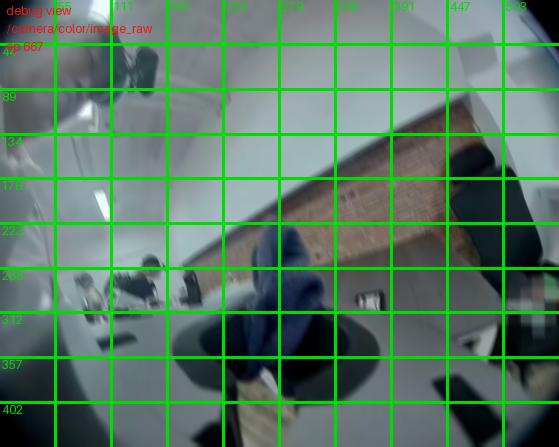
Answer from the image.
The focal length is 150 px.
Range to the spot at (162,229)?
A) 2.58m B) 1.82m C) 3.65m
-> C)
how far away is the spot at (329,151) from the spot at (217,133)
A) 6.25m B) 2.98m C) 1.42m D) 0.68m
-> C)
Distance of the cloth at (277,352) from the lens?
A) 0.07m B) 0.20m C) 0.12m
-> A)
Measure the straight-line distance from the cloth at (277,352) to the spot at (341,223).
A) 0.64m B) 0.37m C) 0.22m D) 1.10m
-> D)
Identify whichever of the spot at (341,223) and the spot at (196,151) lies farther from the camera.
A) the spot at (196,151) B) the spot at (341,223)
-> A)
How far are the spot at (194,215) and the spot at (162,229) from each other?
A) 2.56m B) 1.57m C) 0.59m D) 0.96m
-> A)
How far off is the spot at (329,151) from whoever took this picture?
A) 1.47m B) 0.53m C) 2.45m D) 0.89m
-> D)
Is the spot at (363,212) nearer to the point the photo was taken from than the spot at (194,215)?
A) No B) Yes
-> B)
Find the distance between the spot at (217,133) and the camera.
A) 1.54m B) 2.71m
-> A)
